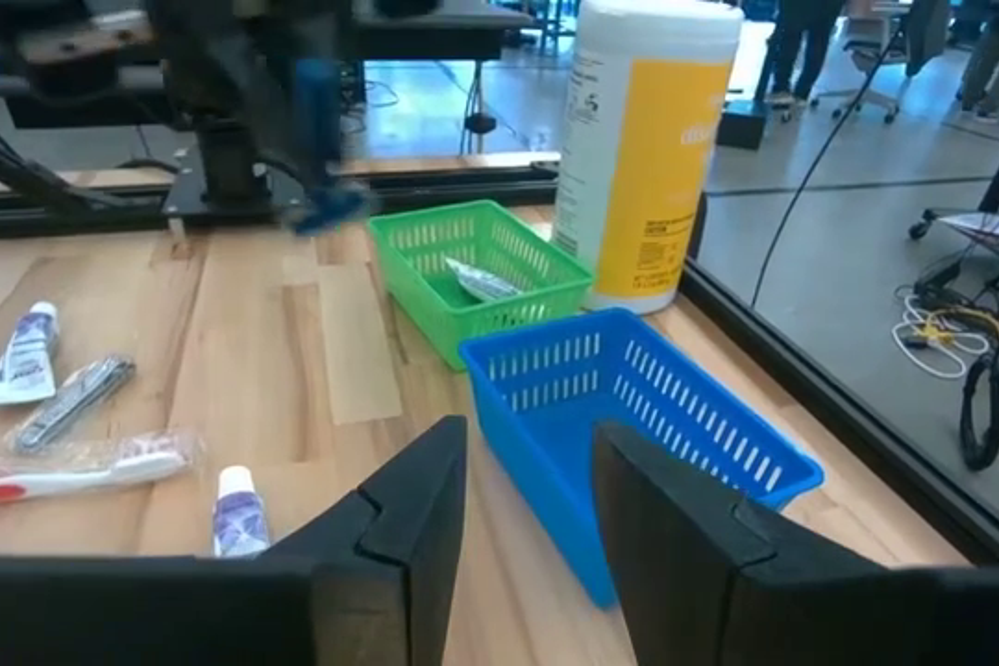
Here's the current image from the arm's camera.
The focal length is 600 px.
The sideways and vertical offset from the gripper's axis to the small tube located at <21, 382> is 283 millimeters left and 92 millimeters down.
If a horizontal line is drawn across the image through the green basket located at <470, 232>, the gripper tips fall below it.
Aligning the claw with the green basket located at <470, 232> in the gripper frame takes 22 millimeters left and 40 millimeters down.
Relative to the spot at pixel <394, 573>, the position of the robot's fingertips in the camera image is higher.
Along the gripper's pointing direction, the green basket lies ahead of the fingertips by 408 millimeters.
